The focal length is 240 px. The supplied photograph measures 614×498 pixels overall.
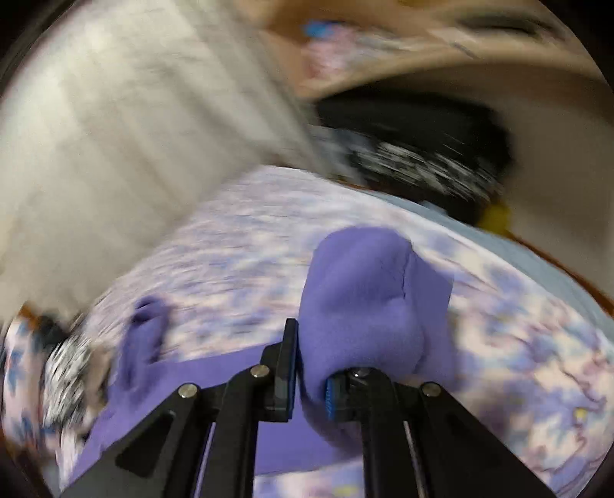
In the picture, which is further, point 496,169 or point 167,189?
point 167,189

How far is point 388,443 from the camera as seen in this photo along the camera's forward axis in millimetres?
43

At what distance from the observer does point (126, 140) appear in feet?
2.721

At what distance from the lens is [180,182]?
108.6 centimetres

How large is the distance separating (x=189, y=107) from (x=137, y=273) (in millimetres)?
886

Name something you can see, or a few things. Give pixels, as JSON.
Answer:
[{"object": "sleeve cuff", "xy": [368, 303]}]

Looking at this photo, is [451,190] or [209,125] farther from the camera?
[209,125]

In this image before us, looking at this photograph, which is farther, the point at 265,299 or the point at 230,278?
the point at 230,278

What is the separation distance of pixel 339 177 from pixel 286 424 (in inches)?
45.21

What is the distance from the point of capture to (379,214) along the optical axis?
1.257 ft

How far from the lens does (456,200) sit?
1.904 feet

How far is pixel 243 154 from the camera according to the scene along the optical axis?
3.796 feet

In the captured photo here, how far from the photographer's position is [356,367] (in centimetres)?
7.8

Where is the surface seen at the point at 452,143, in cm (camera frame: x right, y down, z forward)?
(38.1, -31.7, 47.4)

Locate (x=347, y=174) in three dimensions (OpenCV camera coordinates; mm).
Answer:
(190, -431, 1061)

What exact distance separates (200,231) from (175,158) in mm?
556

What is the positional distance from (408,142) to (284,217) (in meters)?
0.448

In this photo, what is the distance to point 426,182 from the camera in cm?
64.0
